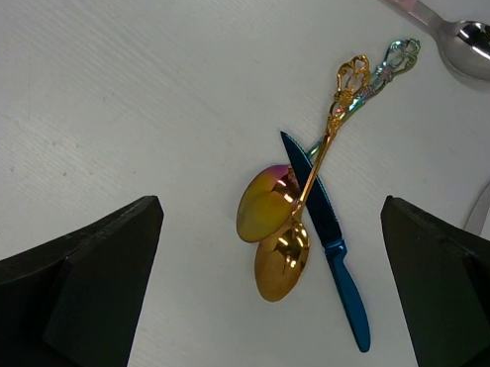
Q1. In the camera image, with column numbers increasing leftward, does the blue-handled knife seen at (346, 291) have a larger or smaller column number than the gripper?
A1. Smaller.

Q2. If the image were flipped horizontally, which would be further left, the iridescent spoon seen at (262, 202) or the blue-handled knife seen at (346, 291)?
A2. The blue-handled knife.

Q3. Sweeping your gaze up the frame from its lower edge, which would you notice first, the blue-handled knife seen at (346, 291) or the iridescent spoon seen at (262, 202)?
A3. The blue-handled knife.

